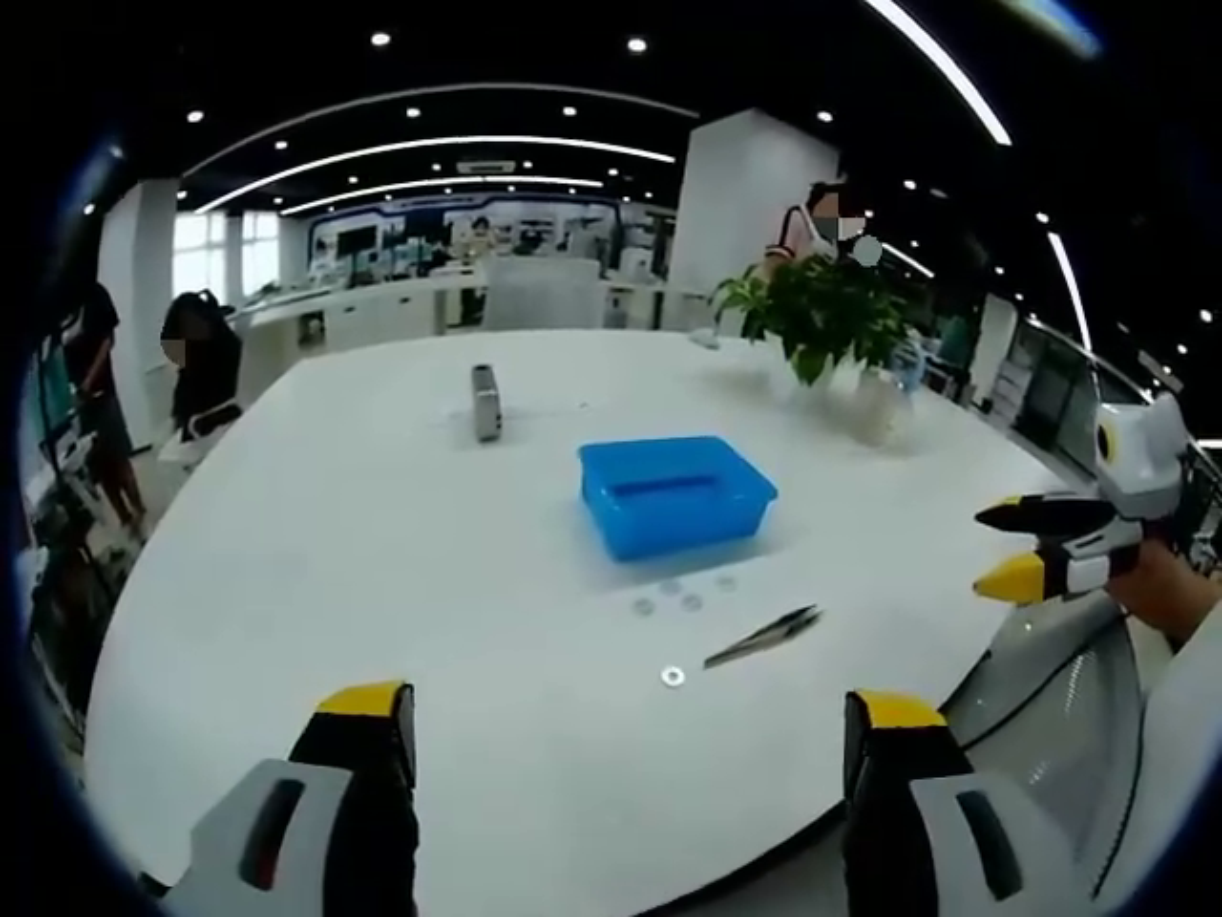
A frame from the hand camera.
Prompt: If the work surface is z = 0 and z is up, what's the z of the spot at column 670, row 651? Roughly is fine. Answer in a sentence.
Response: Its height is 0 in.

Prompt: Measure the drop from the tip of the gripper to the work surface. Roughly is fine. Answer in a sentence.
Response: The tips are 5 in up.

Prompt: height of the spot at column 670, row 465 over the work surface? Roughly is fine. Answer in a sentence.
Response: It's 1 in up.

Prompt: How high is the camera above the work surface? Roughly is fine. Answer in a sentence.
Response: It's 10 in up.

